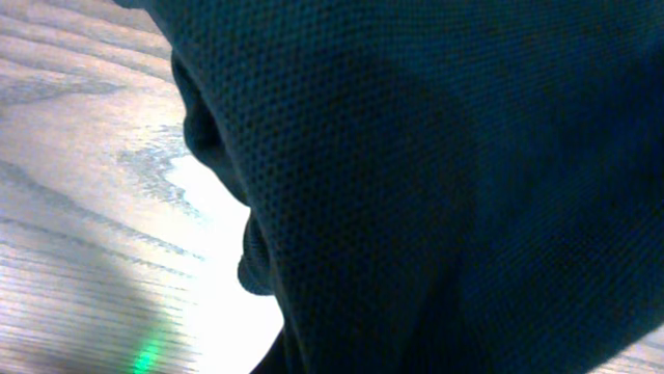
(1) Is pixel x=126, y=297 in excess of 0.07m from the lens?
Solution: Yes.
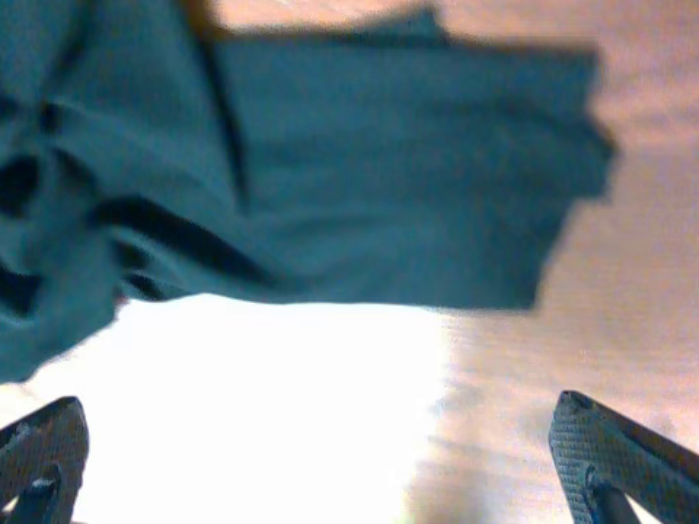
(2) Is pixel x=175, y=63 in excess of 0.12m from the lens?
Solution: Yes.
